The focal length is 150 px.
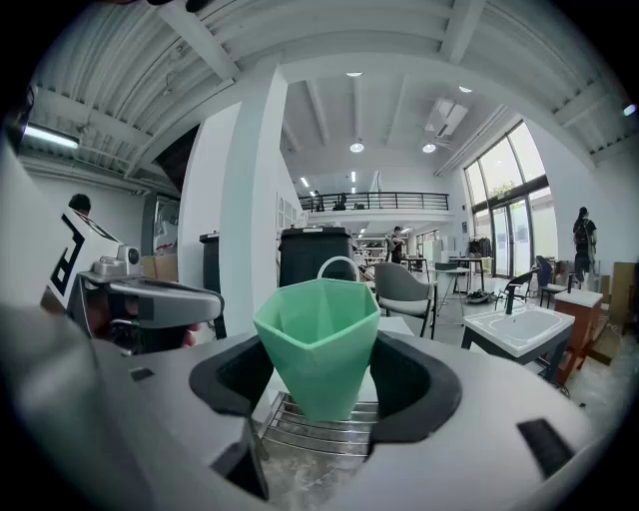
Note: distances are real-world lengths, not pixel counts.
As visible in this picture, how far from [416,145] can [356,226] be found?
4179 millimetres

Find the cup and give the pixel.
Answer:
(320, 343)

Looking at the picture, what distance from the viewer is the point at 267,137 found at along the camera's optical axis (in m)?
0.702

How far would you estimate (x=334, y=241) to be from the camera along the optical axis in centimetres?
100.3

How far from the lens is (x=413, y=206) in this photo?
5.431 meters

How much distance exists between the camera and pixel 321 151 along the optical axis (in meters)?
5.591

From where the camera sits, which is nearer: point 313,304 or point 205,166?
point 313,304

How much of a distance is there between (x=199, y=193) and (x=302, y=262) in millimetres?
1223

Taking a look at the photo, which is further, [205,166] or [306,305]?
[205,166]

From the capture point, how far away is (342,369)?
0.063 metres

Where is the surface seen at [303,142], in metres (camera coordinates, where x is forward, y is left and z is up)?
(5.333, 0.763, 4.690)

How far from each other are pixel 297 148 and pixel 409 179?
489.3 centimetres

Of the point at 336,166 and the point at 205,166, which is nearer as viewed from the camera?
the point at 205,166

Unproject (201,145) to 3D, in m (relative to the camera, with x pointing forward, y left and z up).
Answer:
(1.045, 1.184, 1.090)

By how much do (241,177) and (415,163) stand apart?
7082 millimetres

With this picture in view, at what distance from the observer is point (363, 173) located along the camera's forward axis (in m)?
5.848

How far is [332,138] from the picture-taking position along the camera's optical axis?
16.444ft

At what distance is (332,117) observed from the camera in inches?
159.64
